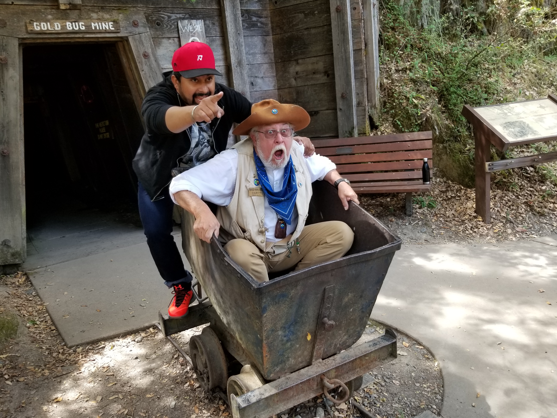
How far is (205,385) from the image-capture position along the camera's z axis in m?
2.72

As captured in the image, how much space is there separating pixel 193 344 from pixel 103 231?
4010 millimetres

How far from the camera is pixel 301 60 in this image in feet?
19.6

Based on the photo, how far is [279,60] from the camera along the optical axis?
6111 millimetres

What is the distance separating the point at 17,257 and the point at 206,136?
3.02m

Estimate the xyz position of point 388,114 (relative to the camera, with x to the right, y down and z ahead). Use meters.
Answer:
(1.54, -1.32, 6.41)

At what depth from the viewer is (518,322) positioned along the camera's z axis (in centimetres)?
331

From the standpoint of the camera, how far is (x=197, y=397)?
275 cm

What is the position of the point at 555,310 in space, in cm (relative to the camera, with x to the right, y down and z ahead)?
(207, 76, 344)

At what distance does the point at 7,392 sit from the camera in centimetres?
280

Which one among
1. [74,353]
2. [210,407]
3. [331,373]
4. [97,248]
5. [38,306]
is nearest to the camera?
[331,373]

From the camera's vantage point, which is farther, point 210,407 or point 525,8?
point 525,8

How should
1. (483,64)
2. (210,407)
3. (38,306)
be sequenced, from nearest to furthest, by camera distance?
(210,407) < (38,306) < (483,64)

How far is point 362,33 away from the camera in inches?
228

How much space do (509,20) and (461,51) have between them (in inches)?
70.6

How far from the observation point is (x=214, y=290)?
2.37 metres

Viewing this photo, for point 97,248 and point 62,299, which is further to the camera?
point 97,248

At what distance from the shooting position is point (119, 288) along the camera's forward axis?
14.0 feet

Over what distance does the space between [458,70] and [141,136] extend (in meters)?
4.72

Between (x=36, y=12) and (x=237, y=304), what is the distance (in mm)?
3719

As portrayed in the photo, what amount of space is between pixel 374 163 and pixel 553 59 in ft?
16.8

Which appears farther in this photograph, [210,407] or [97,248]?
[97,248]

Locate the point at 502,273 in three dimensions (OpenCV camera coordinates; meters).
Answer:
(2.02, 0.58, 4.14)
